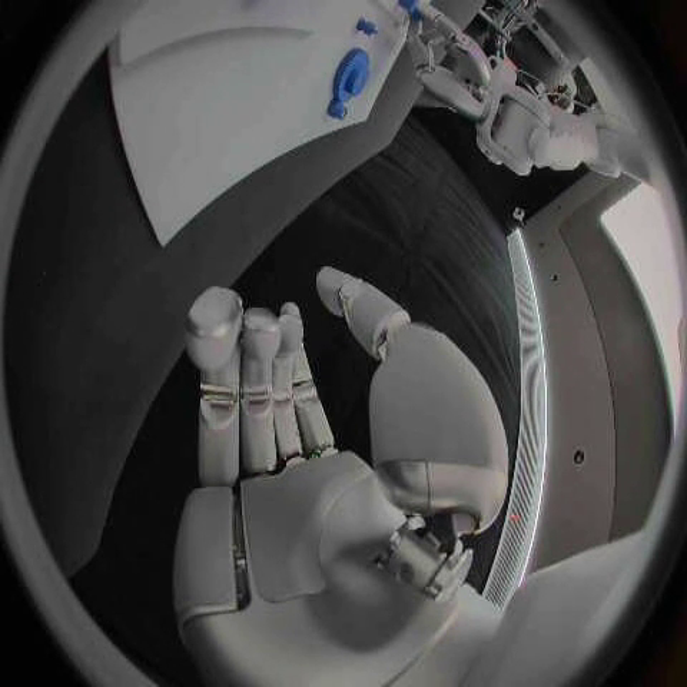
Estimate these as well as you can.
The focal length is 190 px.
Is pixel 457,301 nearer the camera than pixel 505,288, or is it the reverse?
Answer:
pixel 457,301
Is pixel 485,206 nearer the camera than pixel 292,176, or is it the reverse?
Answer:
pixel 292,176
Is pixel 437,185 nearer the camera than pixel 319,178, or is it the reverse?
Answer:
pixel 319,178
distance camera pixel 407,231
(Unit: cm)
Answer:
100.7 centimetres
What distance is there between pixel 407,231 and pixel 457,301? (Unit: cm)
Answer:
44.9 centimetres
